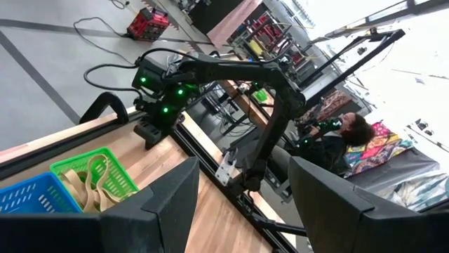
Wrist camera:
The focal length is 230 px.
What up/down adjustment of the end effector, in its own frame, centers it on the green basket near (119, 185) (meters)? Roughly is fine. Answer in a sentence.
Moving 0.20 metres down aligns it.
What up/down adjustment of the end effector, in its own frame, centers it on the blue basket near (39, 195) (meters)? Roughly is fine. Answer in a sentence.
Moving 0.16 metres down aligns it.
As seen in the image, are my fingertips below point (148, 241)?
No.
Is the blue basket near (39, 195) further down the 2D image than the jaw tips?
Yes.
